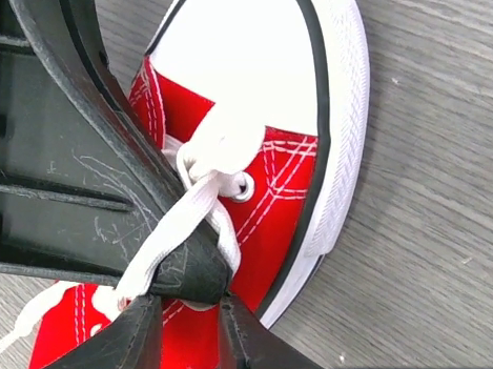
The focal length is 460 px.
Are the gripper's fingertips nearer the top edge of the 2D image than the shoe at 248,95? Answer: no
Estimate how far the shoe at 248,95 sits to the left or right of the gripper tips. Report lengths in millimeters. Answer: right: 19 millimeters
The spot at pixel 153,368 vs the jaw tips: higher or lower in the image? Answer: lower
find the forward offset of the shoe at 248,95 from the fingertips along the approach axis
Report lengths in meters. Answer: around 0.043 meters
